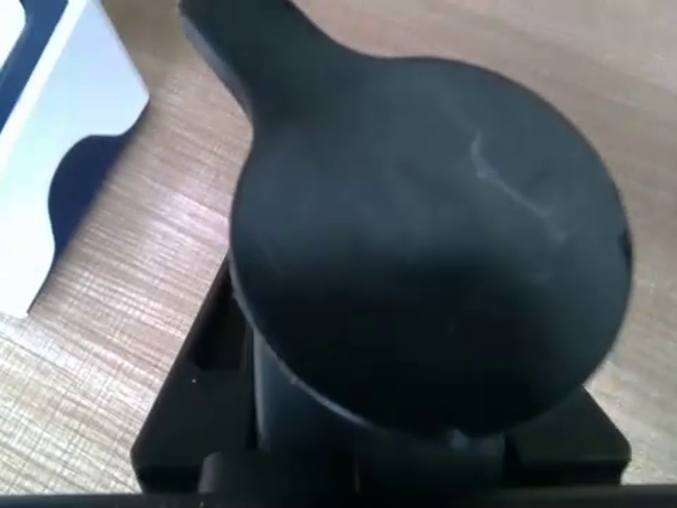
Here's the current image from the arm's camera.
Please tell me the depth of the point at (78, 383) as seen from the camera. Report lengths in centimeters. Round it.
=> 16 cm.
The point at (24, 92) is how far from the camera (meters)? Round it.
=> 0.13 m.
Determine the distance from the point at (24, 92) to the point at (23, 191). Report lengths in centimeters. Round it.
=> 3 cm.
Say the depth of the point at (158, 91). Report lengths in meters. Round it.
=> 0.20 m.
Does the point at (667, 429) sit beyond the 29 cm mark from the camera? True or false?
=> False.
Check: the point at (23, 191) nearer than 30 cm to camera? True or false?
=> True.
